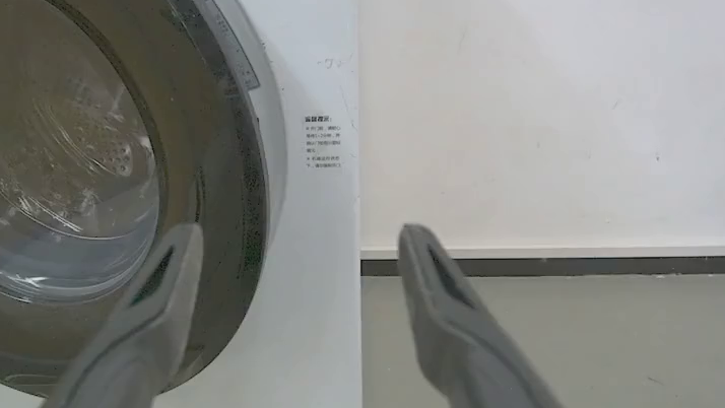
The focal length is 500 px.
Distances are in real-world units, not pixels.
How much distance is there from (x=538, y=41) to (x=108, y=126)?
72.0 cm

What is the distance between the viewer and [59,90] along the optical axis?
0.438m

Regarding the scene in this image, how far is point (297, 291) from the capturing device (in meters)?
0.485

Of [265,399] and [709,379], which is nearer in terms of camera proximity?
[265,399]

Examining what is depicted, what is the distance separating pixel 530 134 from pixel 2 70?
32.86 inches

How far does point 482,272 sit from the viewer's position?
1.078 m

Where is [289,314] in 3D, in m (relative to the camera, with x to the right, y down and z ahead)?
(-0.073, 0.112, 0.496)

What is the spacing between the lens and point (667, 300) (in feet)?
3.356

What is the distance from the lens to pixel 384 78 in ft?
2.970

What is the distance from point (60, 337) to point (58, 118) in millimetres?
216

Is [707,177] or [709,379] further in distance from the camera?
[707,177]

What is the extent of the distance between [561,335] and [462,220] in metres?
0.271

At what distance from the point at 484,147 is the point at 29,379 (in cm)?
81.0

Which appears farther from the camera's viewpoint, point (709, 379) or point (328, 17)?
point (709, 379)

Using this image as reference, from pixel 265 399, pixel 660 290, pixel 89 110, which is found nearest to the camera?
pixel 89 110

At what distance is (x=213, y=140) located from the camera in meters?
0.337

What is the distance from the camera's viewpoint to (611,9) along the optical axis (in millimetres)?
870

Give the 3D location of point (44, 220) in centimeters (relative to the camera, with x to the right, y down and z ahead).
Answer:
(-34.5, 1.8, 49.7)

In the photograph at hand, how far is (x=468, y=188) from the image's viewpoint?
100.1cm

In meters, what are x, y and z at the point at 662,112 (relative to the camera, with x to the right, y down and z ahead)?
(0.526, -0.162, 0.949)

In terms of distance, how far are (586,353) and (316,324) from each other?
1.927ft

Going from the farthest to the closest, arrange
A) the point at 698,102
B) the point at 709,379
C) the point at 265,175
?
the point at 698,102 > the point at 709,379 > the point at 265,175

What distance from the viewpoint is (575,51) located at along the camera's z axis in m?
0.897
